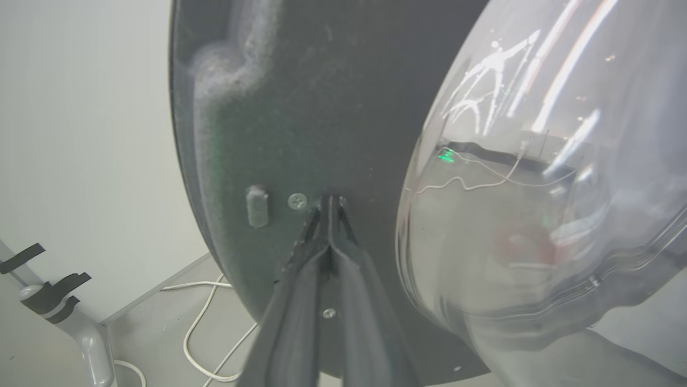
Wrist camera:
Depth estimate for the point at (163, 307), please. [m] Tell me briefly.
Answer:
Measured from the camera, the point at (163, 307) is 0.775 meters away.
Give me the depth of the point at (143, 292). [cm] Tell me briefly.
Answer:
Along the camera's viewing axis, the point at (143, 292) is 74.6 centimeters out.
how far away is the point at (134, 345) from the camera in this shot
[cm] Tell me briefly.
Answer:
Measured from the camera, the point at (134, 345) is 68.0 centimeters away.
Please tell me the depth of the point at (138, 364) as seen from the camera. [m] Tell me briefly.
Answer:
The z-distance from the camera to the point at (138, 364) is 0.636 meters.
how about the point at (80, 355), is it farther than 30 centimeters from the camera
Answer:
Yes.
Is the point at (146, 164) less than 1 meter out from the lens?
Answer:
Yes.
